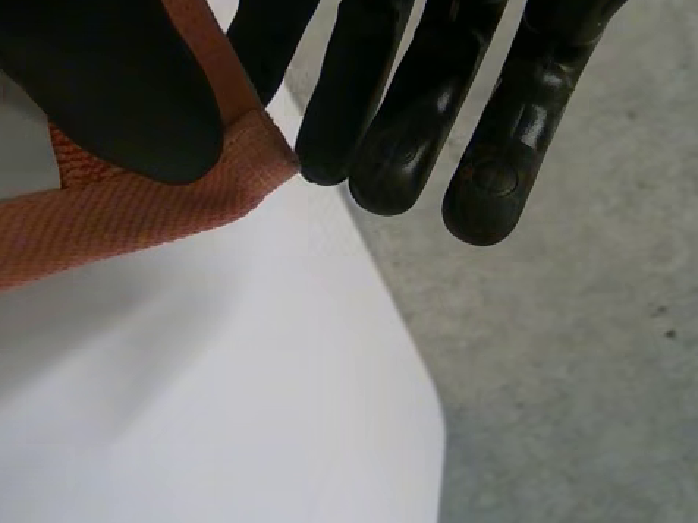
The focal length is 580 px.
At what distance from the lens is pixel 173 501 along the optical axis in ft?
0.724

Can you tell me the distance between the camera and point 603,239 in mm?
508

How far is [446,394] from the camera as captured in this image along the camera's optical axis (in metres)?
0.580

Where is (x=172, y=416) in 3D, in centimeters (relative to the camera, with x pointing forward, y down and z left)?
(23.8, 6.4, 7.3)

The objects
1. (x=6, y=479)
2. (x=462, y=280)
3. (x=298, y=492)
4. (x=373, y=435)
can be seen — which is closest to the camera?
(x=6, y=479)

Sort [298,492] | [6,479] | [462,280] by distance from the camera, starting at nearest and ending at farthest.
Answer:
1. [6,479]
2. [298,492]
3. [462,280]

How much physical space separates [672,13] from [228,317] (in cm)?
40.8

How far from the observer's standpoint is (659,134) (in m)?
0.475

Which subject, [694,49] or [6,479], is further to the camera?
[694,49]

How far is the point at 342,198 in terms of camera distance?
0.538 metres

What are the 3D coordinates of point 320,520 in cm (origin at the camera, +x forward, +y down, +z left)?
(29.5, 13.0, 1.5)

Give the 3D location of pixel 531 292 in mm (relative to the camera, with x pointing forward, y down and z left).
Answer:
(534, 27, -162)

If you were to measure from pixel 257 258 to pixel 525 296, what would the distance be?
0.289m

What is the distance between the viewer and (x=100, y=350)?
0.707 feet

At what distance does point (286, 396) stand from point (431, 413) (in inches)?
9.82

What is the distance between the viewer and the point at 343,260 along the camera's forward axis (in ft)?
1.578

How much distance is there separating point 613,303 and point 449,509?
27.1 centimetres

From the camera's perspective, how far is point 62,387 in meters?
0.197

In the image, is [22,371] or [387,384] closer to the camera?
[22,371]

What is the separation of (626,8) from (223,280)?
38.0 cm

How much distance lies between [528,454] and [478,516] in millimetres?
90

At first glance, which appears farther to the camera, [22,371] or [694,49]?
[694,49]

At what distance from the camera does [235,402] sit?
0.908 feet
